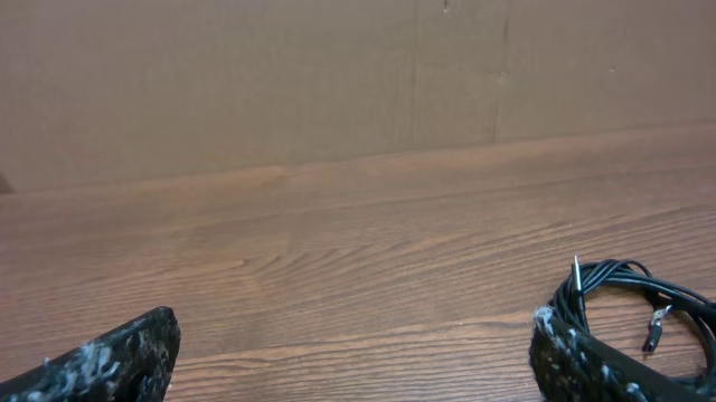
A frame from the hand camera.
Out of the coil at x=627, y=277 and the spot at x=425, y=108, the one further from the camera is the spot at x=425, y=108.
Between the spot at x=666, y=243 and the spot at x=589, y=166, the object deeper in the scene is the spot at x=589, y=166.
The spot at x=242, y=228 has a depth from the camera of 45.6 centimetres.
The picture puts the spot at x=388, y=332 at a depth of 30.3 centimetres.
The picture puts the spot at x=587, y=20 at a depth of 56.8 centimetres.
From where the picture was taken, the spot at x=490, y=261 is about 37.0 centimetres away.
